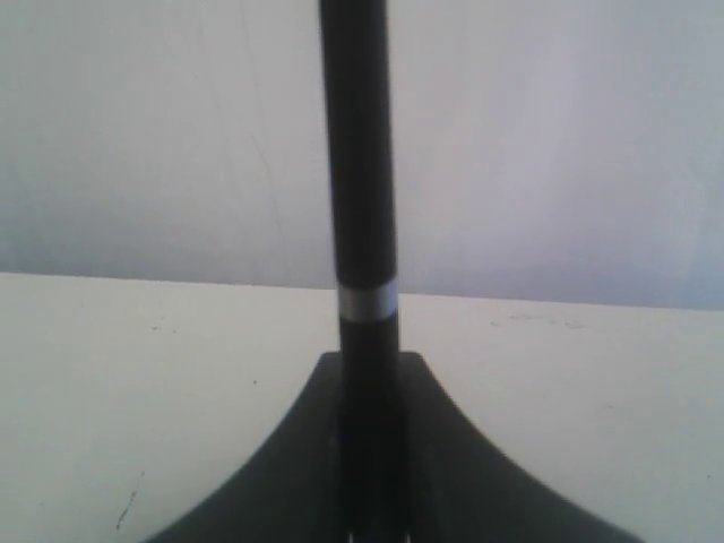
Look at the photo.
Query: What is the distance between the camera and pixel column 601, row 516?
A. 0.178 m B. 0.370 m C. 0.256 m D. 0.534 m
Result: B
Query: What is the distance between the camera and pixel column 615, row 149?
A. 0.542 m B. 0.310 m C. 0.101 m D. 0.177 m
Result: A
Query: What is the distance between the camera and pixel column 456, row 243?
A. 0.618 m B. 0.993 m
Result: A
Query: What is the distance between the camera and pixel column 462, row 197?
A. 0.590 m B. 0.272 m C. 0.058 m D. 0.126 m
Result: A
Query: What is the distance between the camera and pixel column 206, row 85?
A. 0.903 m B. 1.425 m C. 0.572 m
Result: C
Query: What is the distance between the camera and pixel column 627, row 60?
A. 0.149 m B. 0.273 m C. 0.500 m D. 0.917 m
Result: C
